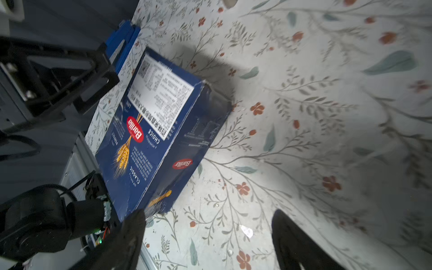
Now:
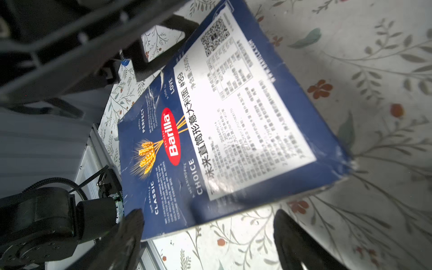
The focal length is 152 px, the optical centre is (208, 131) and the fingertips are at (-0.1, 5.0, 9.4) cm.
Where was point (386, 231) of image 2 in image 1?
[289, 199]
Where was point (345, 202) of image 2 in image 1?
[269, 184]
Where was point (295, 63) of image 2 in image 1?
[243, 89]
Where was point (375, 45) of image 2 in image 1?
[286, 82]
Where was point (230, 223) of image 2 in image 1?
[199, 208]
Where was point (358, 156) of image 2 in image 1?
[276, 153]
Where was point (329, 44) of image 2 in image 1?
[262, 78]
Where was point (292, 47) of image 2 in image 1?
[241, 78]
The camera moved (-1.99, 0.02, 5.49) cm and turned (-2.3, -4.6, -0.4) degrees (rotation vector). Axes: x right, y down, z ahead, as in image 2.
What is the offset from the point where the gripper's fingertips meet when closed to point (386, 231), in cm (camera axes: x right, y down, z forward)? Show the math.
Match in image 1: (289, 199)
Lens distortion: small
With the camera's turn undone = (289, 199) rotated by (2.3, 4.6, 0.4) degrees = (303, 195)
Shift in x = 303 - 386 = -83 px
Pixels from centre = 303 - 208 = 95 px
Depth = (focal length × move right - pixels from centre × move ahead) / shift = (152 × (-1.99) - 95 × 5.49) / (-83) = (-302.48 - 521.55) / (-83) = -824.03 / (-83) = 9.9 cm
Right of the camera ≈ 11.7 cm
Down from the camera ≈ 6.1 cm
Offset = (right, down, depth) - fingertips = (11.7, 6.1, 9.9) - (-0.1, 5.0, 9.4) = (11.8, 1.1, 0.5) cm
Would closing now pinch that exact spot? no
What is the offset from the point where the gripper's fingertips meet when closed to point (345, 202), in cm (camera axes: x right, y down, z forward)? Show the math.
Match in image 1: (269, 184)
Lens distortion: small
With the camera's turn undone = (269, 184) rotated by (2.3, 4.6, 0.4) degrees = (282, 179)
Shift in x = 282 - 345 = -63 px
Pixels from centre = 282 - 208 = 74 px
Depth = (focal length × move right - pixels from centre × move ahead) / shift = (152 × (-1.99) - 74 × 5.49) / (-63) = (-302.48 - 406.26) / (-63) = -708.74 / (-63) = 11.2 cm
Right of the camera ≈ 10.2 cm
Down from the camera ≈ 5.0 cm
Offset = (right, down, depth) - fingertips = (10.2, 5.0, 11.2) - (-0.1, 5.0, 9.4) = (10.3, 0.0, 1.8) cm
Would closing now pinch that exact spot? no
